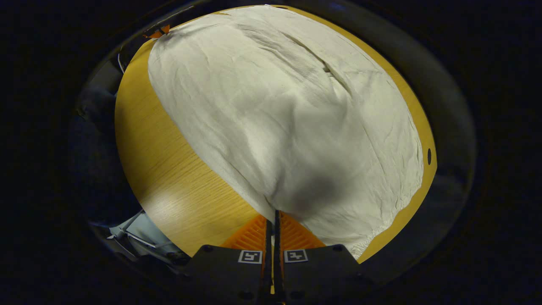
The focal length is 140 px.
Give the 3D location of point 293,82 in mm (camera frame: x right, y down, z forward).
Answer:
(24, -92, 129)

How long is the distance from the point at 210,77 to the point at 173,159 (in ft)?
0.378

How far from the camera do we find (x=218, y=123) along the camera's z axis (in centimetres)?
12.5

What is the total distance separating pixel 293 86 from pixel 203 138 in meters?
0.114

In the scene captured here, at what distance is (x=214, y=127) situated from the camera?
124mm

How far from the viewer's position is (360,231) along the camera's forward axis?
0.461ft

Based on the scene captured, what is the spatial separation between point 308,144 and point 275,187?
0.196ft

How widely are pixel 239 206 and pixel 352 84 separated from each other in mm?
225

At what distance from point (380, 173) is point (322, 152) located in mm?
101

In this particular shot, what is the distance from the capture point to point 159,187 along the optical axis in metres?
0.125

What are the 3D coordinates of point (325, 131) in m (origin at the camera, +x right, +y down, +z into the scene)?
(0.058, -0.029, 0.134)

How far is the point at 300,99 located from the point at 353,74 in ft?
0.364

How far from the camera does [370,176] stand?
0.140 meters

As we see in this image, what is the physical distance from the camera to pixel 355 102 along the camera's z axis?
0.441 ft

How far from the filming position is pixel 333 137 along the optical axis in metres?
0.135

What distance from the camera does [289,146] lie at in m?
0.132

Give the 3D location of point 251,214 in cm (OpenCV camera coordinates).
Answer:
(-2.2, 7.4, 13.6)

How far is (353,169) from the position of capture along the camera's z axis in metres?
0.138
